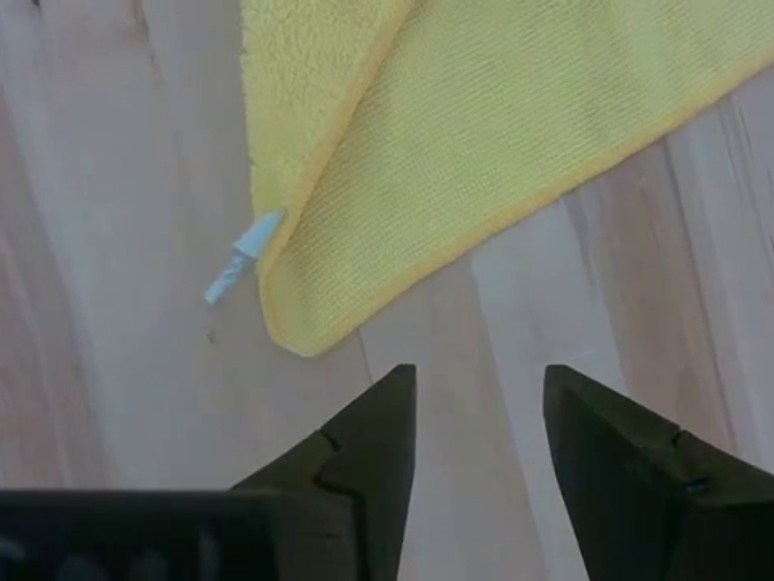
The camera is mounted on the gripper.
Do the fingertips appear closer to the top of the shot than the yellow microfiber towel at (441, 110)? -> no
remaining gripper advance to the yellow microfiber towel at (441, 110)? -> about 9.6 cm
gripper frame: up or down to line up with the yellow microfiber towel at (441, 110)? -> up
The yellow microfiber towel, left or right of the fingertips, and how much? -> left 0.8 cm
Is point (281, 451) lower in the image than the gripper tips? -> yes
